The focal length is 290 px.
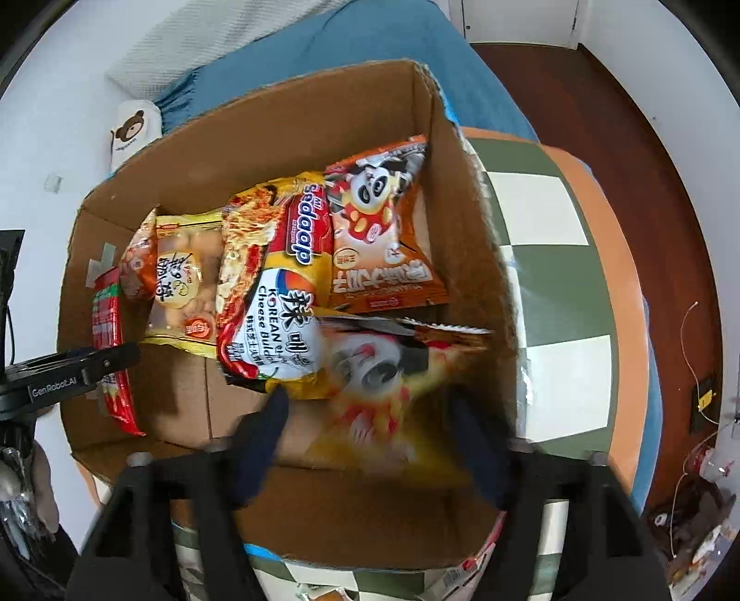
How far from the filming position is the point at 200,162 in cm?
18.7

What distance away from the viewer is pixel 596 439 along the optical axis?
0.175 m

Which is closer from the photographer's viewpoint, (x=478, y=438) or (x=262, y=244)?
(x=478, y=438)

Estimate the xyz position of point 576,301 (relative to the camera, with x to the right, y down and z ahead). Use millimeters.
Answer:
(175, -10, 193)

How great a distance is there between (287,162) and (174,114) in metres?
1.457

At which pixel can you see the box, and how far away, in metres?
[467, 222], 0.128 metres

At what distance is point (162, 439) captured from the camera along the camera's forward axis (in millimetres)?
250

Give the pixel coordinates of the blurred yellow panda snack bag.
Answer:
(393, 383)

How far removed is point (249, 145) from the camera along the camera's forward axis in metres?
0.182

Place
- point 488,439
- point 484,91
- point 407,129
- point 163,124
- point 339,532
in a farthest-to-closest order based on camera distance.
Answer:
point 163,124
point 484,91
point 407,129
point 339,532
point 488,439

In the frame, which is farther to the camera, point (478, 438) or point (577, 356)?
point (577, 356)

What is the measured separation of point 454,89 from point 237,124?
758mm

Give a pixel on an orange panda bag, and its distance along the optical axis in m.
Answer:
[383, 230], 0.181 m

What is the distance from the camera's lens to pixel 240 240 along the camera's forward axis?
0.210 m

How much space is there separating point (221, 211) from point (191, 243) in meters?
0.042

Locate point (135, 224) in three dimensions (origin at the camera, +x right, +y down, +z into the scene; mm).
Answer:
(-285, -109, 248)

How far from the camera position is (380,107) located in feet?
0.519

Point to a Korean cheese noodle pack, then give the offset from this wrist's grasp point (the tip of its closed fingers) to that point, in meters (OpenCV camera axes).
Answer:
(273, 296), offset (-0.070, -0.049, 0.068)

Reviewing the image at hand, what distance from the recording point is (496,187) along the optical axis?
0.226 meters

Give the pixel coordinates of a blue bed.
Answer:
[370, 36]

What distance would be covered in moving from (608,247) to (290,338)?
29.7cm

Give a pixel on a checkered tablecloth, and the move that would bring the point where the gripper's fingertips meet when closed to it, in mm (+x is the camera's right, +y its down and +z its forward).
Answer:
(546, 258), offset (150, -83, 75)

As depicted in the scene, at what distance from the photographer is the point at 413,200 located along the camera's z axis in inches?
7.43
